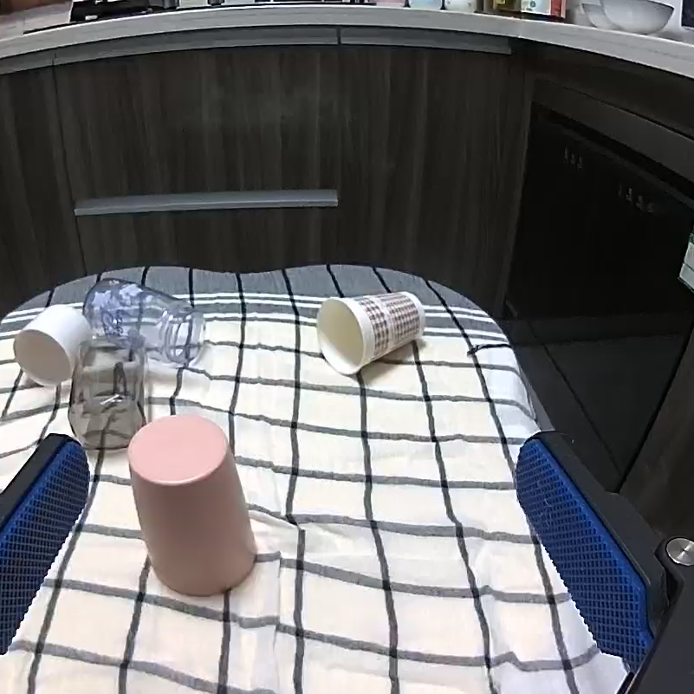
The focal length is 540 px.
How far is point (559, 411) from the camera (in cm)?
94.6
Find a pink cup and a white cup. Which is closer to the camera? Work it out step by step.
Pink cup: pixel (185, 483), depth ≈ 26.8 cm
White cup: pixel (359, 331), depth ≈ 49.0 cm
Comparison: 26.8 < 49.0
Closer to the camera: pink cup
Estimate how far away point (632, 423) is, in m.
0.69
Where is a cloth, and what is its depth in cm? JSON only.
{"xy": [402, 651], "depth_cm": 26.8}
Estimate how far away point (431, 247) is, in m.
1.21
